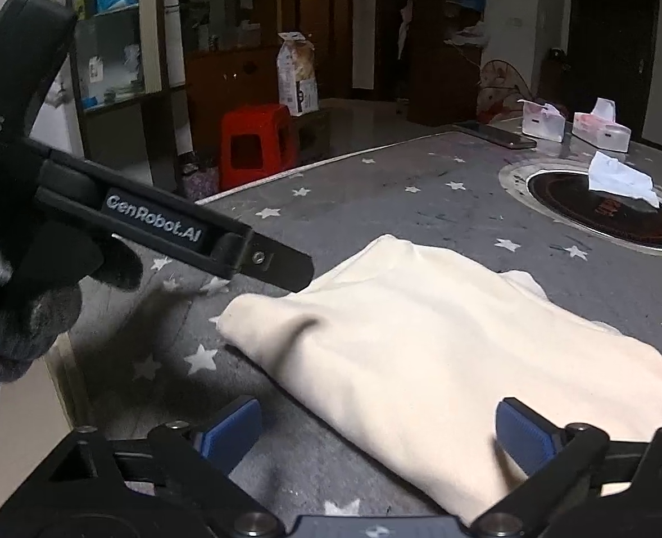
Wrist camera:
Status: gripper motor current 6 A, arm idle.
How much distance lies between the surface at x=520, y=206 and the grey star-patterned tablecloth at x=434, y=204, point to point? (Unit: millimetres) around 102 mm
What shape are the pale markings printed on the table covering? Stars
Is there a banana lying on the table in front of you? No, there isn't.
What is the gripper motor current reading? 6 A
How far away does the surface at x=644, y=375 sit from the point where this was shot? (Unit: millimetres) around 178 mm
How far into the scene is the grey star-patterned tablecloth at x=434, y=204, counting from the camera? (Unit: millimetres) around 433 mm
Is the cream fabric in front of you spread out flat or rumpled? Rumpled
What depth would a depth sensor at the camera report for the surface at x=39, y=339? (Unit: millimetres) around 135 mm
